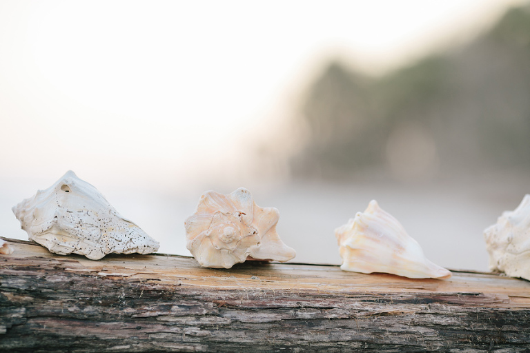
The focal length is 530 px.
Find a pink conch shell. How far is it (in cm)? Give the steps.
Position in the image: (383, 247)
Edge pixels: (339, 227), (449, 276)
Span in pixels = √((449 - 339)² + (276 - 227)²) = 120 px
True span ≈ 9.5 cm
Depth = focal length · true span / span in pixels = 530 · 9.5 / 120 = 42.0 cm
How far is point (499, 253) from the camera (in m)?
0.443
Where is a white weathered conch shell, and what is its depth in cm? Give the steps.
Position in the image: (80, 222)
Edge pixels: (18, 204), (157, 247)
Span in pixels = √((157 - 18)² + (247 - 204)²) = 145 px
True span ≈ 10.5 cm
Depth = focal length · true span / span in pixels = 530 · 10.5 / 145 = 38.4 cm
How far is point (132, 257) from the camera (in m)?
0.391
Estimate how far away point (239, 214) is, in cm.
37.6
